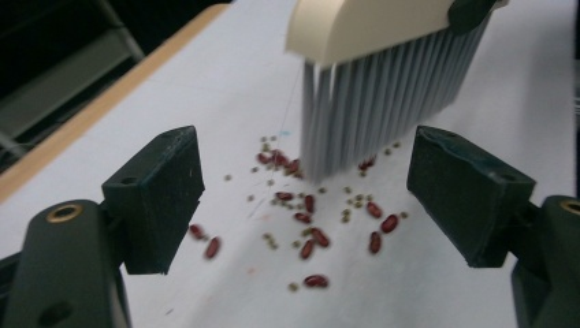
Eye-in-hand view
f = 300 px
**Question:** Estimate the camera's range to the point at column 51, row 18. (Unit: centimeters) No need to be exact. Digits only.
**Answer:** 131

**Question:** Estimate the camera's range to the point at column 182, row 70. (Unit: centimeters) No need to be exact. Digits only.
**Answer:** 43

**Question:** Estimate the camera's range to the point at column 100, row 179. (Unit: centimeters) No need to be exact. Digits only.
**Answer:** 32

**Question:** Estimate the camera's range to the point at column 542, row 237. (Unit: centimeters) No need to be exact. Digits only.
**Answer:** 6

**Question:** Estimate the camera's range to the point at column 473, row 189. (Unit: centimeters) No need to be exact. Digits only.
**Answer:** 8

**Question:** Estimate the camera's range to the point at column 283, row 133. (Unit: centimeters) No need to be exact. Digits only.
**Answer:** 30

